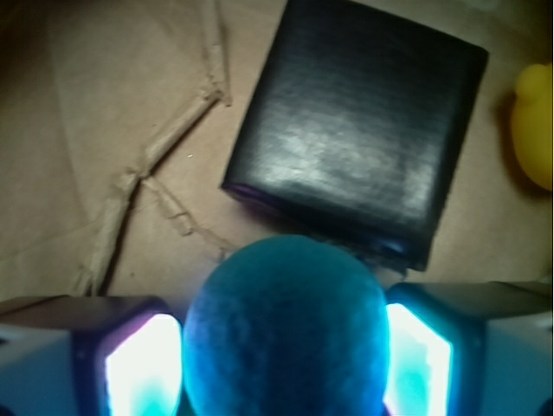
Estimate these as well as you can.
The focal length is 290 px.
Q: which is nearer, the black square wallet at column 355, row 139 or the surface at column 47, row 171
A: The black square wallet at column 355, row 139.
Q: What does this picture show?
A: A gripper's view of a round teal object between its lit fingers, with a black square item, a twig-like brown strip and part of a yellow object on a brown surface.
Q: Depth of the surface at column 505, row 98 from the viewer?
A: Approximately 9.0 cm.
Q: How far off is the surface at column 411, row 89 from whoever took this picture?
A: Approximately 7.1 cm.
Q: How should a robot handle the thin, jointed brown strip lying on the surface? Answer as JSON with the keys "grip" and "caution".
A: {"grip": "pinch it lightly across its thin width", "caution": "use little force and lift slowly, since it looks thin and may bend or break"}
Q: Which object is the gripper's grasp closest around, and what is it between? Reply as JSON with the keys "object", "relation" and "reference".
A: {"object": "blue-teal round object", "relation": "between", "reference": "the two gripper fingers"}
